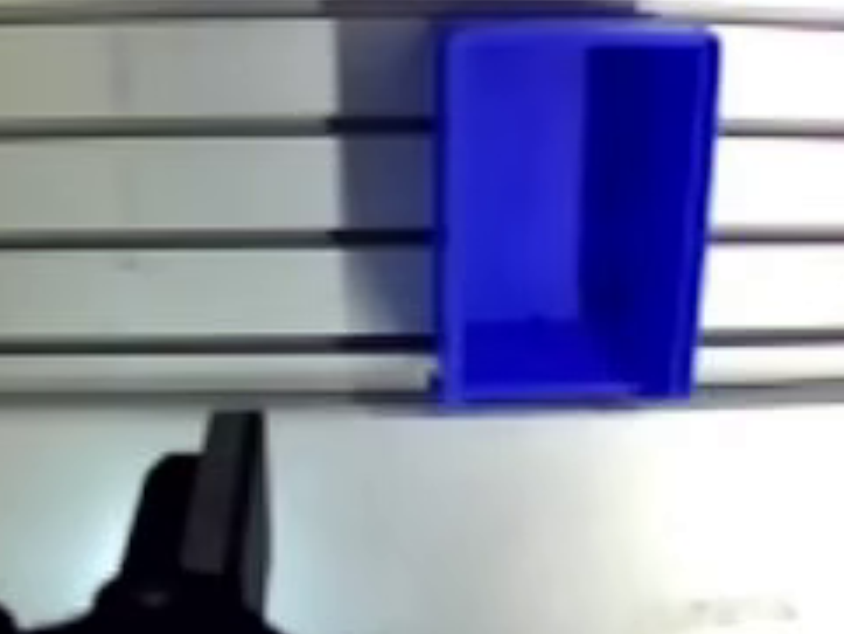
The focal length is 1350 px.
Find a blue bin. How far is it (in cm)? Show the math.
Pixel: (572, 211)
Edge pixels: (432, 210), (709, 216)
Size in the image = √((709 - 432)² + (216 - 210)²) = 277 px
Real size ≈ 10.9 cm
Distance from the camera = focal length × real size / size in the image = 1350 × 10.9 / 277 = 53.1 cm
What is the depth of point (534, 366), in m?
0.574
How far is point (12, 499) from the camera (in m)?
0.606
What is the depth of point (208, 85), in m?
0.551
